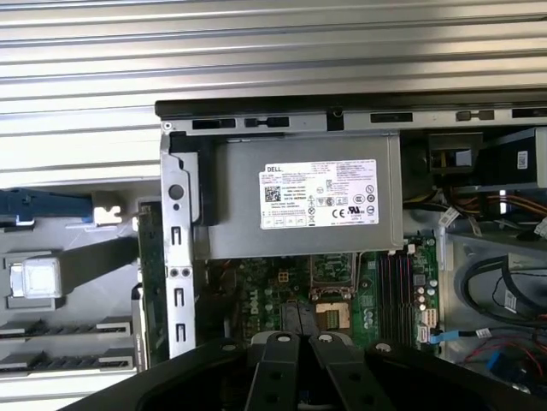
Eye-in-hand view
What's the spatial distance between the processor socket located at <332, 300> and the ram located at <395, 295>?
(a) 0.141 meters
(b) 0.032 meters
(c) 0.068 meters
c
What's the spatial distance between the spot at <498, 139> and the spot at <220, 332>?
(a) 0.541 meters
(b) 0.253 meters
b
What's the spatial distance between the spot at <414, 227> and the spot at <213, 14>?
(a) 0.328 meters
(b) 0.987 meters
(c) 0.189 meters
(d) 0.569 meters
a
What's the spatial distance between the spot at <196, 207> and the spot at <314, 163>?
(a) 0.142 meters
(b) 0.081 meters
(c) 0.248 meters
b
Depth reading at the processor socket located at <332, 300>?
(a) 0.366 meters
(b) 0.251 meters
a
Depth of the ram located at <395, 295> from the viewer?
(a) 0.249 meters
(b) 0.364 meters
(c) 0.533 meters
b
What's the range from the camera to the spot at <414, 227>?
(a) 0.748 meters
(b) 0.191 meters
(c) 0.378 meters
c
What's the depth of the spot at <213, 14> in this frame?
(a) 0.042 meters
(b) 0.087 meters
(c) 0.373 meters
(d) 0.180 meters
c
